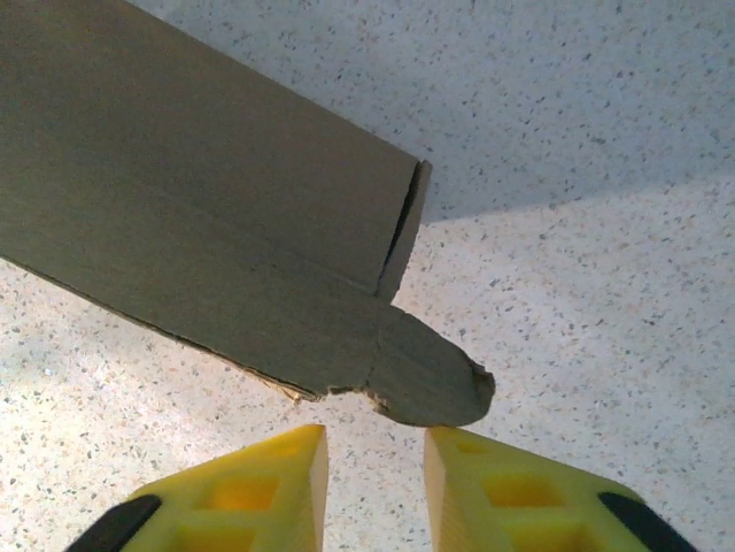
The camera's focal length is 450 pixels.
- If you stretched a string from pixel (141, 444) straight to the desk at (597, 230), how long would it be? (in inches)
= 10.9
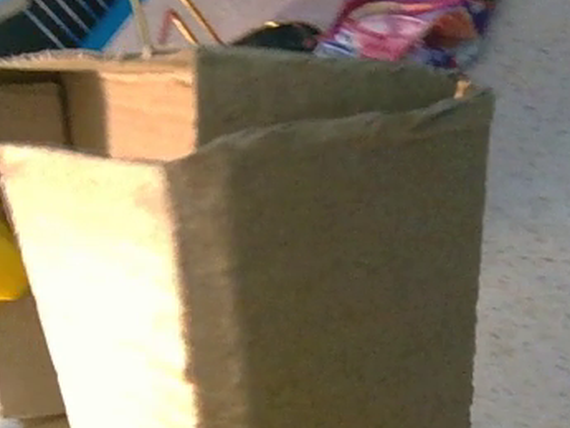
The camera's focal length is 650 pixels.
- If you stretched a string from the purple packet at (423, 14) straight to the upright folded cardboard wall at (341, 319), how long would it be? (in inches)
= 16.3
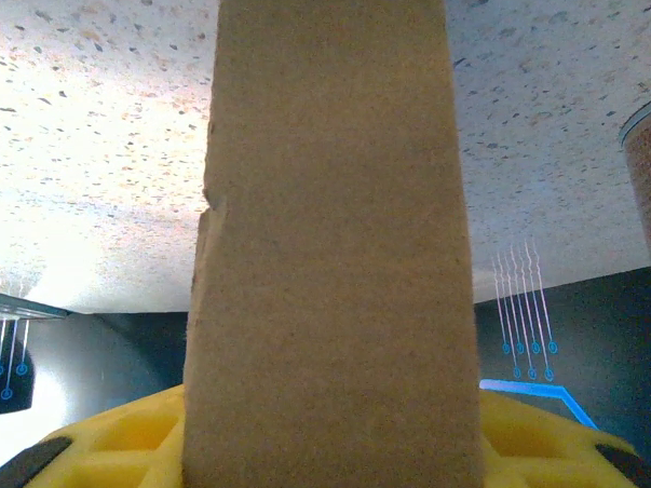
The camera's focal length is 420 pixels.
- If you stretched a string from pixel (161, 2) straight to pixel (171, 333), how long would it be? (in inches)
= 30.4
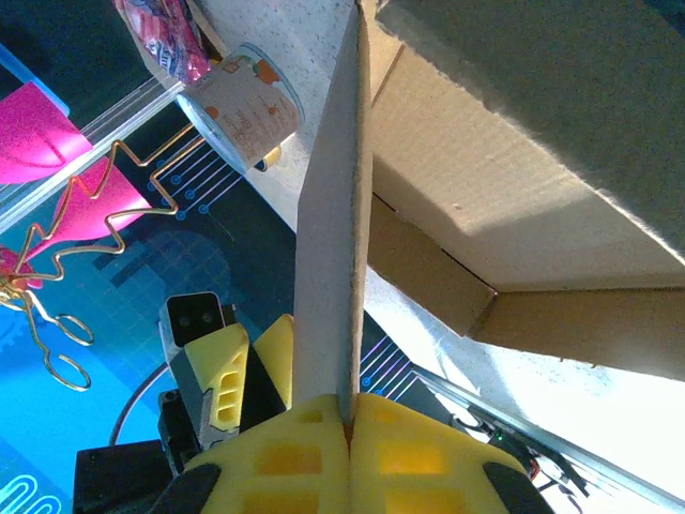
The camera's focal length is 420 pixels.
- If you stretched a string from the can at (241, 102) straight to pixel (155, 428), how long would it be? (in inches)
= 26.5
